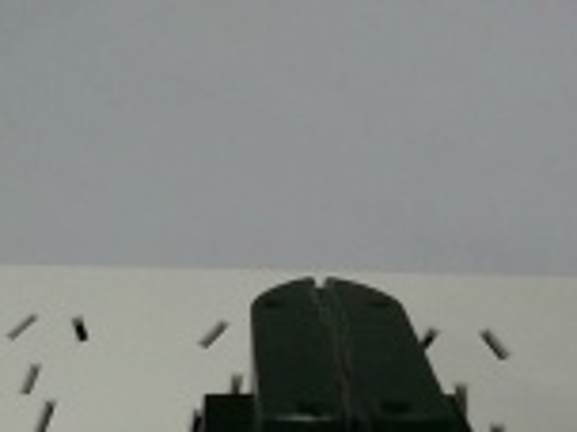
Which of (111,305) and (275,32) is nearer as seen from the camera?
(111,305)

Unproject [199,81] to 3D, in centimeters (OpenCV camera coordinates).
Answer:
(-3.1, -4.6, 29.2)

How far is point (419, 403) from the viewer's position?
0.258 ft

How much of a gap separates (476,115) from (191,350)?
0.442 feet

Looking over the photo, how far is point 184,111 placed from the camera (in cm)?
28.0

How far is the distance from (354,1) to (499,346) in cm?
19.1

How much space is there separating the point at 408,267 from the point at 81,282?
8.4 centimetres

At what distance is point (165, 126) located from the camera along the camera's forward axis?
27.5 cm

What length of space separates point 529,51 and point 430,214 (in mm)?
87

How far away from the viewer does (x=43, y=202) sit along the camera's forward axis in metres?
0.25

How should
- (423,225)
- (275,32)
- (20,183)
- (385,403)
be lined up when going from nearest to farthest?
(385,403)
(423,225)
(20,183)
(275,32)

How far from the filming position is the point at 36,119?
285 mm

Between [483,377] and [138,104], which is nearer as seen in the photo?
[483,377]

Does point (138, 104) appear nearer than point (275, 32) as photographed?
Yes

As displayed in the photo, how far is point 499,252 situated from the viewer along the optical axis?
0.22 metres

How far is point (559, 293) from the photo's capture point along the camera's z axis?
0.17 metres

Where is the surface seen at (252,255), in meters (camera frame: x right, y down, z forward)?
(-0.010, 0.011, 0.225)

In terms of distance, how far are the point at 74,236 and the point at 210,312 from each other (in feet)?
0.25

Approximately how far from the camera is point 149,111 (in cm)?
28.2

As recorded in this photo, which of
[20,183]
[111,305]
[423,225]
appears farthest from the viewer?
[20,183]

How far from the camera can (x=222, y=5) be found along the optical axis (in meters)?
0.33

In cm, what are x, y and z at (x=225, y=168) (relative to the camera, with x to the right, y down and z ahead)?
(-1.9, -1.4, 25.4)

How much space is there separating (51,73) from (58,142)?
0.04 metres
